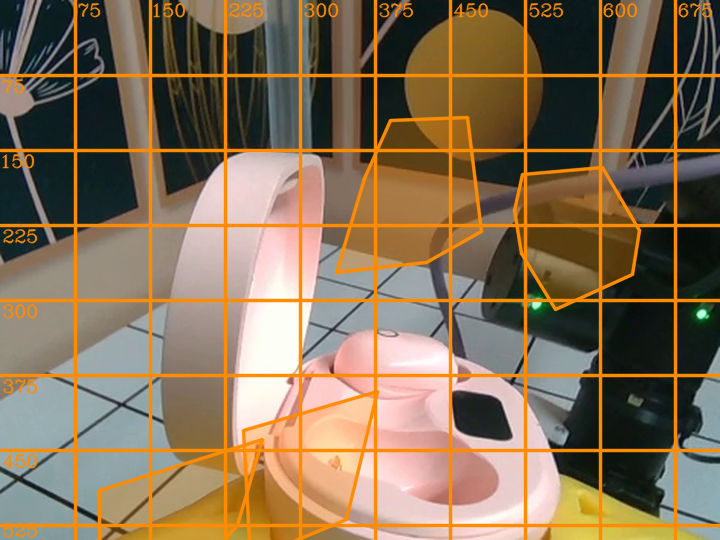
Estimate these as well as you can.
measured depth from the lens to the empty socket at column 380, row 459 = 81 mm
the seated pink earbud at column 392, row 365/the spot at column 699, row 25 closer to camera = the seated pink earbud at column 392, row 365
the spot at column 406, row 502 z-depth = 66 mm
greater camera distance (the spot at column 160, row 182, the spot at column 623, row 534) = the spot at column 160, row 182
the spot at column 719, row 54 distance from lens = 614 mm
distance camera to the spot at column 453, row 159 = 792 mm
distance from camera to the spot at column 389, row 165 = 838 mm
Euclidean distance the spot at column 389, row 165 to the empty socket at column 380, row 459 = 776 mm
